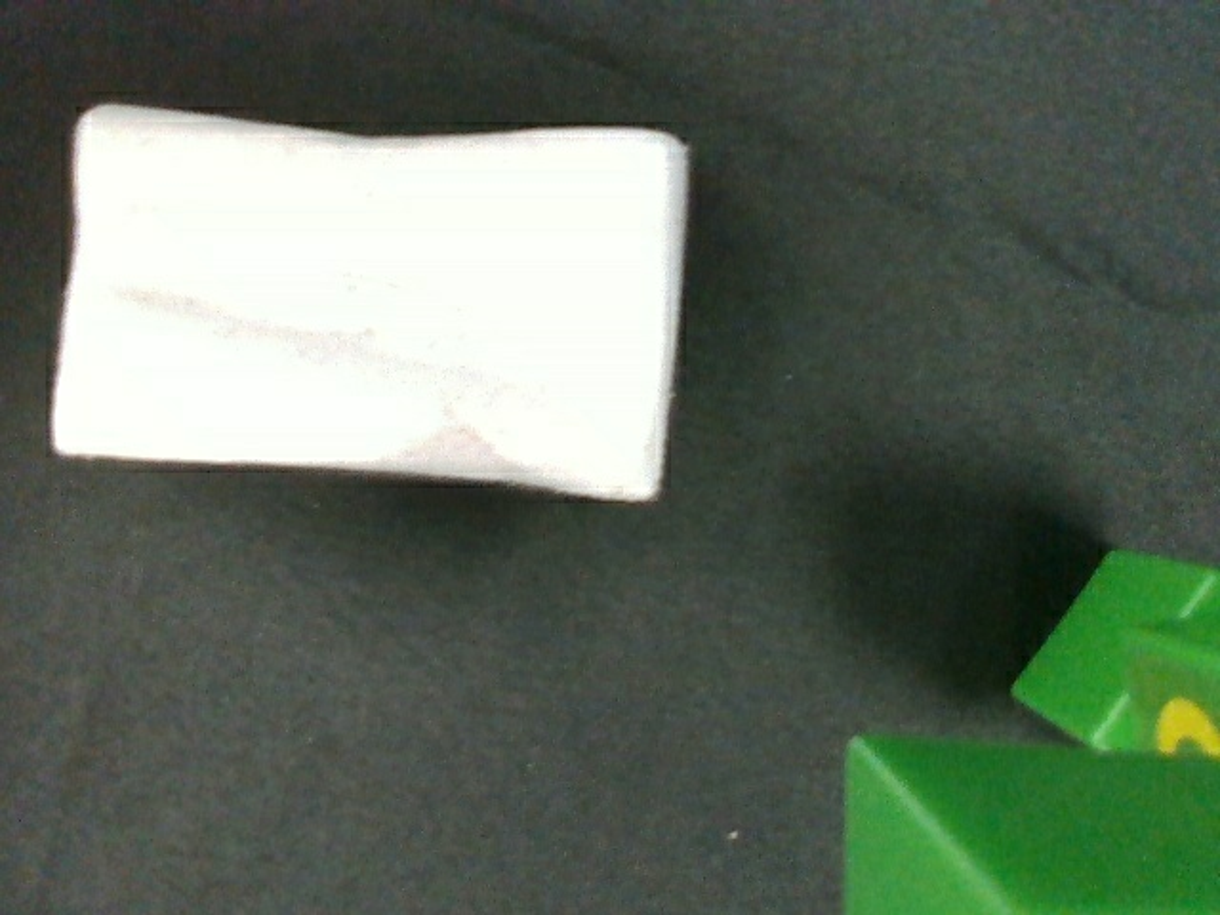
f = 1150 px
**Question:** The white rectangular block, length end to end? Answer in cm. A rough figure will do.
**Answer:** About 10 cm, I think.

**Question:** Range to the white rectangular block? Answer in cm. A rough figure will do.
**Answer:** Around 18 cm.

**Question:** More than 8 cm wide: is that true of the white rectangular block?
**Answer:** no

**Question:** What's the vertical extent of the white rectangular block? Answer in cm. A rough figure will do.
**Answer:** I'd say 3 cm.

